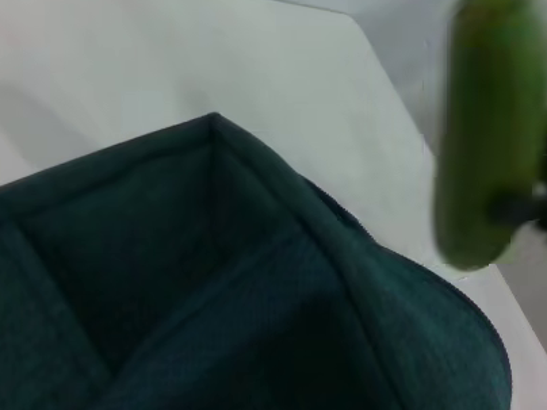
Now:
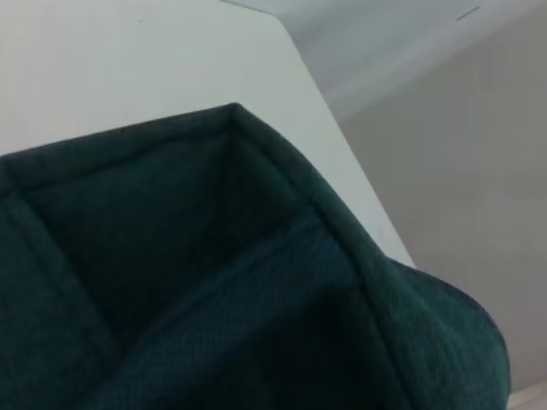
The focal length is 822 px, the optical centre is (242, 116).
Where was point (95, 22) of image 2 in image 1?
[170, 34]
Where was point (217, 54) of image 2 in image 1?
[290, 59]
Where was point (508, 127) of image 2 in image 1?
out of view
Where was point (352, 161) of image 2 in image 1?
[430, 161]
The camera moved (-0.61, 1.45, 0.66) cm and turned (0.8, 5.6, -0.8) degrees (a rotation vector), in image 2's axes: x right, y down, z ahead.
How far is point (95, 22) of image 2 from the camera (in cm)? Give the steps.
Match in image 1: (170, 34)
Lens distortion: small
With the camera's turn undone = (170, 34) rotated by (-0.8, -5.6, 0.8) degrees = (89, 43)
Parallax in y = 43 - 22 = 21 px
Pixels from centre = 43 - 116 = -73 px
Depth = (focal length · move down - pixels from centre · move ahead) / parallax = (822 · 1.45 - (-73) · 0.66) / 21 = (1191.9 - (-48.18)) / 21 = 1240.08 / 21 = 59.1 cm
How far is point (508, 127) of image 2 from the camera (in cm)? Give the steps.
Match in image 1: out of view, so can't triangulate
Estimated depth ≈ 159.2 cm
